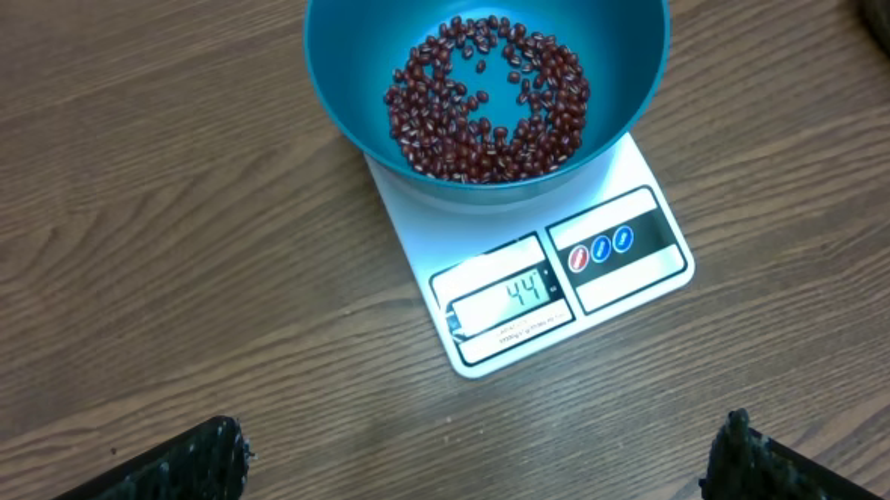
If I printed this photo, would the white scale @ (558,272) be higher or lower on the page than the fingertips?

higher

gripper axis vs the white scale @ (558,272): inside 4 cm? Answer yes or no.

no

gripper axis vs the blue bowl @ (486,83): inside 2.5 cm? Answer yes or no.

no

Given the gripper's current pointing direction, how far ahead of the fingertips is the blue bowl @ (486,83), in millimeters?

233 mm

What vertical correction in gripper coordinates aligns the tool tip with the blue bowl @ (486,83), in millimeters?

up 45 mm

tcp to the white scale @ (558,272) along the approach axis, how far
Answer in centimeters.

18.1 cm

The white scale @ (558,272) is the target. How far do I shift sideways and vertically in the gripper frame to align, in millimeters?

right 43 mm, then down 51 mm

